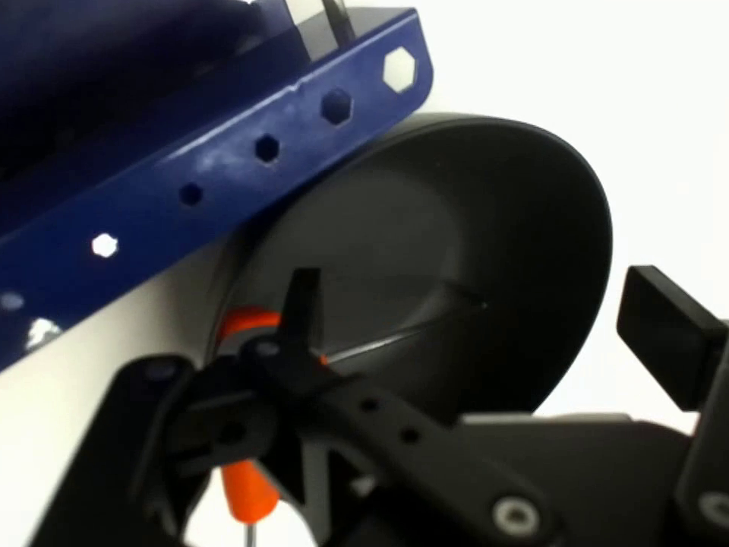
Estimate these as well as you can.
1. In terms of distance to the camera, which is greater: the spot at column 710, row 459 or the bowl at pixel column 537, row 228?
The bowl at pixel column 537, row 228 is deeper.
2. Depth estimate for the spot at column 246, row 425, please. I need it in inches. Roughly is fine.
About 4 inches from the camera.
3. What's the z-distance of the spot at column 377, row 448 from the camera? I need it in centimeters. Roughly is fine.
I'd say 8 centimeters.
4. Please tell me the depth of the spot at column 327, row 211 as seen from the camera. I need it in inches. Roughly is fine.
It's 8 inches away.
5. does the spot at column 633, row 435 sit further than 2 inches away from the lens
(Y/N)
Y
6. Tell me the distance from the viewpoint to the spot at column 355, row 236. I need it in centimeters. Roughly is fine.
Depth: 22 centimeters.
